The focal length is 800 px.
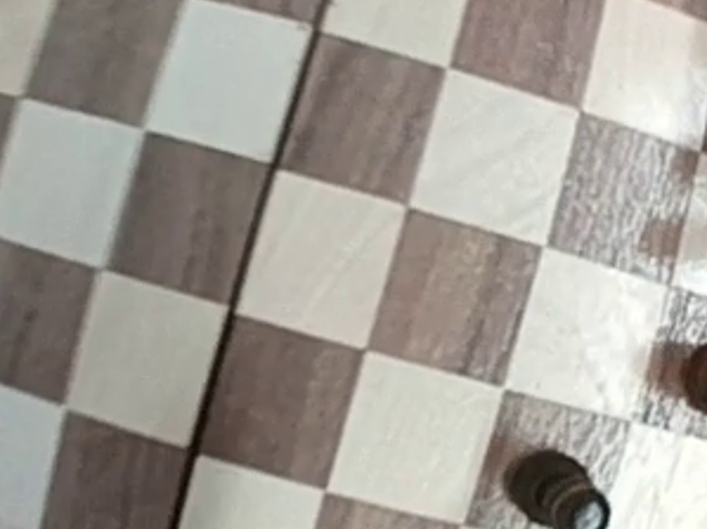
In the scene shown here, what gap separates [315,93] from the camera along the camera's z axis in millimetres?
162

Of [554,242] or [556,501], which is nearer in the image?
[556,501]

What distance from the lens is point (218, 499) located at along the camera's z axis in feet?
0.52

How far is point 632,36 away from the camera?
6.47 inches

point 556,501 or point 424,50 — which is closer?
point 556,501

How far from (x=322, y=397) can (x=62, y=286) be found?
5.9 centimetres

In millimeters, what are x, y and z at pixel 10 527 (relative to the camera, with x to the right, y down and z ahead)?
(-76, 58, 159)

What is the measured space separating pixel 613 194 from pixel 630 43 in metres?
0.03

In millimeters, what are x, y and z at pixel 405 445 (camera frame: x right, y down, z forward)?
(11, 37, 161)

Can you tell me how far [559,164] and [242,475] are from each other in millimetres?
93

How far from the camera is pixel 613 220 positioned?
0.535 ft

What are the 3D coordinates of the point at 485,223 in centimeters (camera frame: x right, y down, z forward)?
(2.7, -0.9, 16.2)

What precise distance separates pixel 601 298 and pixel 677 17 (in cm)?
6.7

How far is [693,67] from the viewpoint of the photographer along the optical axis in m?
0.17

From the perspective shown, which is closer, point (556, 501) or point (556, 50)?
point (556, 501)

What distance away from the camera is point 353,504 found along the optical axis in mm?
160

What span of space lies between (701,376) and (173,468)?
0.11 meters

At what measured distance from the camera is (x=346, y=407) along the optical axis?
16.1 cm

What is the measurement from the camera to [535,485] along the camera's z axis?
0.502ft

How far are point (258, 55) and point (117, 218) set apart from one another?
45 millimetres

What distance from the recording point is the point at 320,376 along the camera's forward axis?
16.1 centimetres
